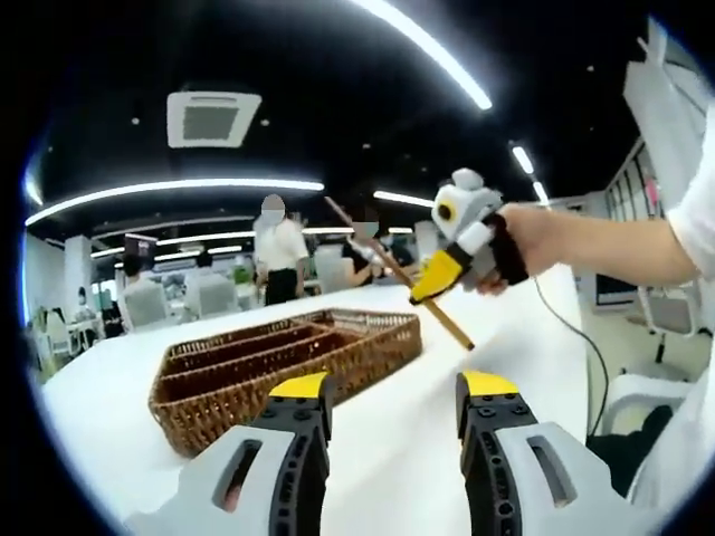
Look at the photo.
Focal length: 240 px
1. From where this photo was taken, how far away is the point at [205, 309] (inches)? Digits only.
66.0
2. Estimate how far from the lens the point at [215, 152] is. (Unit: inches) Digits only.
72.6
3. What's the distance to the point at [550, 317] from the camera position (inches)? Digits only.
13.3
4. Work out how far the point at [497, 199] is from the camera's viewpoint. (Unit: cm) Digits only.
25.4
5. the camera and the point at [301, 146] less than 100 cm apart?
Nope.
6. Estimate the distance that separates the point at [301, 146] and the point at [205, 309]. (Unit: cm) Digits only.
209.2
